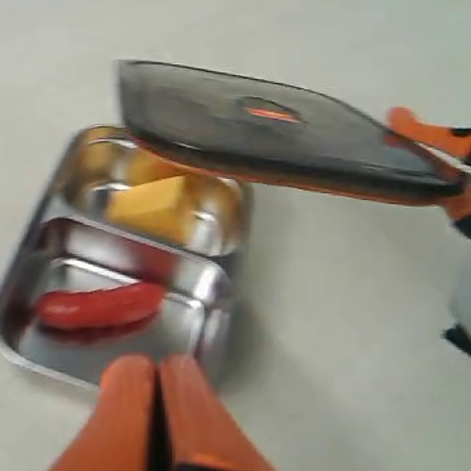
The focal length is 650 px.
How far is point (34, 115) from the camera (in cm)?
60.6
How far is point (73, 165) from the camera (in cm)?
51.9
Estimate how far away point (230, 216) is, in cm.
52.0
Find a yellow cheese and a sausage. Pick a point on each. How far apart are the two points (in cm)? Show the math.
Yellow cheese: pixel (155, 209), depth: about 50.4 cm
Sausage: pixel (132, 303), depth: about 46.9 cm
Difference in the image plane: about 7.1 cm
Depth difference = 50.4 - 46.9 = 3.5 cm
Straight-line distance = sqrt(difference in the image plane^2 + depth difference^2) = sqrt(7.1^2 + 3.5^2) = 7.9 cm
